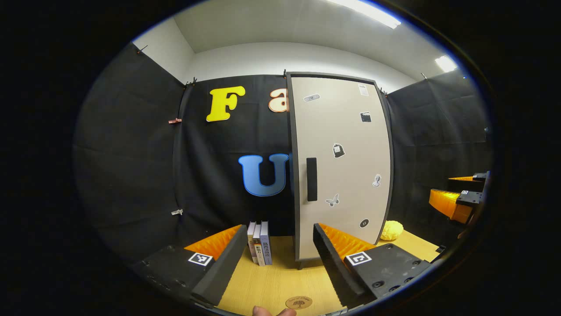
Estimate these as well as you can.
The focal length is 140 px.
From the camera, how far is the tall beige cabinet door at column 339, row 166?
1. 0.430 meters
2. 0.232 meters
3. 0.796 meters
1
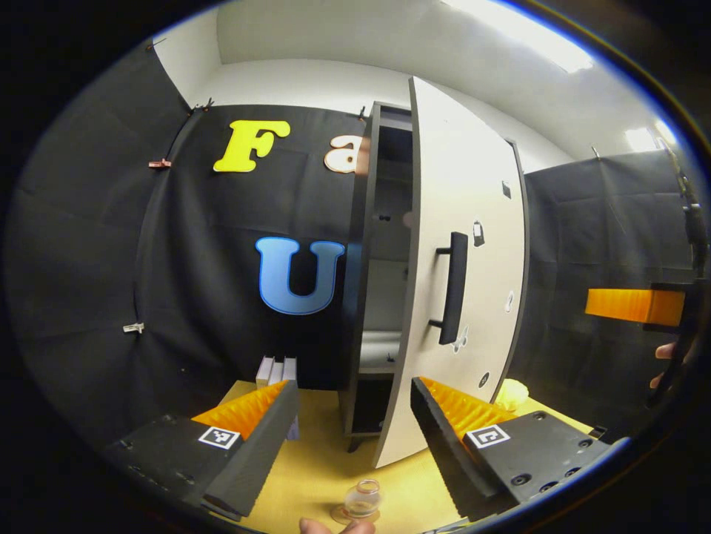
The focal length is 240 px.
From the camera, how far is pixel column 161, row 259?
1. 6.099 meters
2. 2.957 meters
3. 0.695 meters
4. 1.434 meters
3
